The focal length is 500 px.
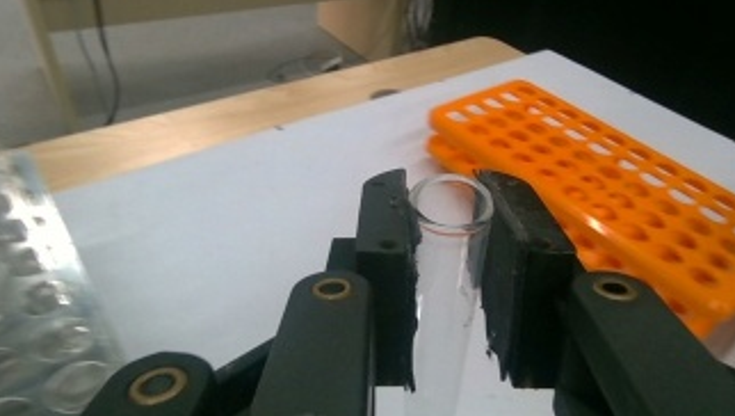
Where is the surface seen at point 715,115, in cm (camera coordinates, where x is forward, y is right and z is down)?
(99.6, 73.1, -19.4)

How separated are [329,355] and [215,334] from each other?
0.777 ft

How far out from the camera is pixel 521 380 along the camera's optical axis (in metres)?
0.086

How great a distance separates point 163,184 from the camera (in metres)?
0.372

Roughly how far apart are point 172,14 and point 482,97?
4.408 feet

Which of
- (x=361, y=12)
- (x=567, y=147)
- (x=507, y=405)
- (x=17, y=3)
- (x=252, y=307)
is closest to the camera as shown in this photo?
(x=507, y=405)

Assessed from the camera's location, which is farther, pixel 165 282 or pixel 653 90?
pixel 653 90

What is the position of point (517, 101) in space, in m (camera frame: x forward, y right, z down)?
(0.416, 0.128, -0.091)

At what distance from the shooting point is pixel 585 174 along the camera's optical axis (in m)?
0.342

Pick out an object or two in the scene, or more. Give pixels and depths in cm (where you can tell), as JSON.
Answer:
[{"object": "orange rack", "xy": [642, 206], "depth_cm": 32.0}, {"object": "clear glass test tube", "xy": [446, 309]}]

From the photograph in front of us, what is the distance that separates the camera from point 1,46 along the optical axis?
1980 millimetres

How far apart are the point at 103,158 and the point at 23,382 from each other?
0.285m

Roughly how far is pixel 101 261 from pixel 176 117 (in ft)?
0.671

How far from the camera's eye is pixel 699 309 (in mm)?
267

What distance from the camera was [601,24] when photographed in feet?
3.863

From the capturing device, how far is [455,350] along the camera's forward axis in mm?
101

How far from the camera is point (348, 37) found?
2193 mm

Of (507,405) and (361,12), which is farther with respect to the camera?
(361,12)
